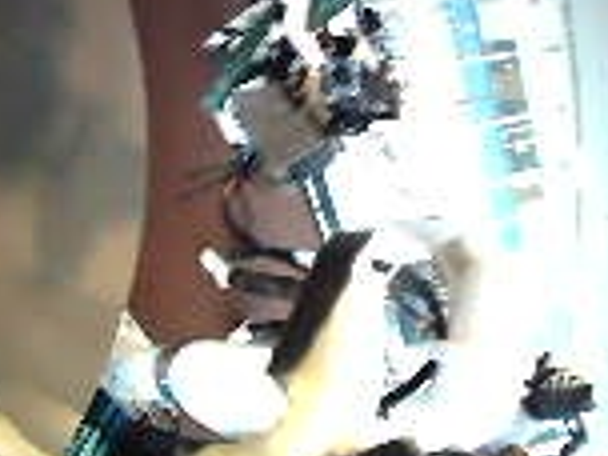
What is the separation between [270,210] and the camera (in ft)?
8.53

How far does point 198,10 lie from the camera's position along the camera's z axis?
183.5 centimetres

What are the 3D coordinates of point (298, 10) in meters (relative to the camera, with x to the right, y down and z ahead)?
(-0.016, -0.160, 0.198)

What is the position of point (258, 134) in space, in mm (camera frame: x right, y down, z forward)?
(-32, -59, 196)

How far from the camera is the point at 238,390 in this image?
15.34 inches

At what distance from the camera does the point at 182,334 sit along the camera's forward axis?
1520 mm

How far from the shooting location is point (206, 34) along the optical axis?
6.394 ft

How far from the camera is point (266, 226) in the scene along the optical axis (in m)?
2.49

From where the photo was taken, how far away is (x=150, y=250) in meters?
1.46

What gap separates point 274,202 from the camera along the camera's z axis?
8.814ft

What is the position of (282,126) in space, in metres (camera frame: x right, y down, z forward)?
(-0.016, -0.064, 0.193)

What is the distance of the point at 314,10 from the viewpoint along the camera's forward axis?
20.7cm
